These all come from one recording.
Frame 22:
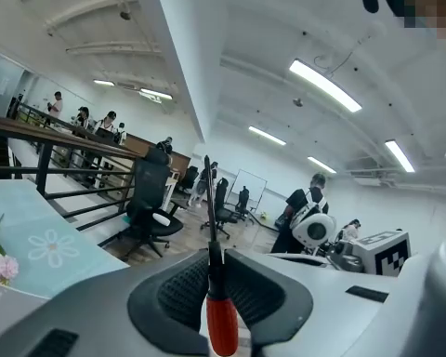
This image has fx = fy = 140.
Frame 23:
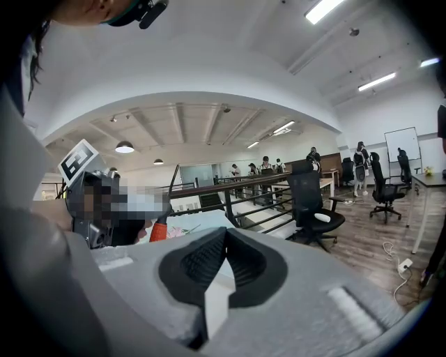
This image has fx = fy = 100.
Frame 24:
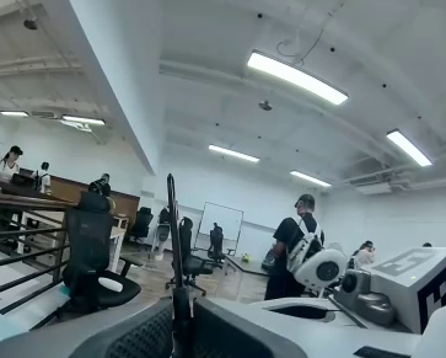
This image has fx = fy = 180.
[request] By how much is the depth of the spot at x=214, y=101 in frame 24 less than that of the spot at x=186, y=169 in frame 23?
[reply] 1.79 m.
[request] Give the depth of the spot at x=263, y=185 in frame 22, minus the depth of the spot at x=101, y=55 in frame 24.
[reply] 4.26 m.
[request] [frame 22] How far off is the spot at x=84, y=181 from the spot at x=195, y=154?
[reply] About 3.79 m.
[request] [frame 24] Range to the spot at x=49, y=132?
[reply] About 4.21 m.
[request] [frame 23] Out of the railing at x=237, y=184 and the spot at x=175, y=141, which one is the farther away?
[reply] The spot at x=175, y=141.
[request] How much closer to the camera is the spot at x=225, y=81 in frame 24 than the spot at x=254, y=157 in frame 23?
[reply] 3.33 m.
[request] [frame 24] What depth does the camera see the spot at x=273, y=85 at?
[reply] About 3.11 m.
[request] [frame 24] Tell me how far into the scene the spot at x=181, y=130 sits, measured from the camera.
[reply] About 5.01 m.
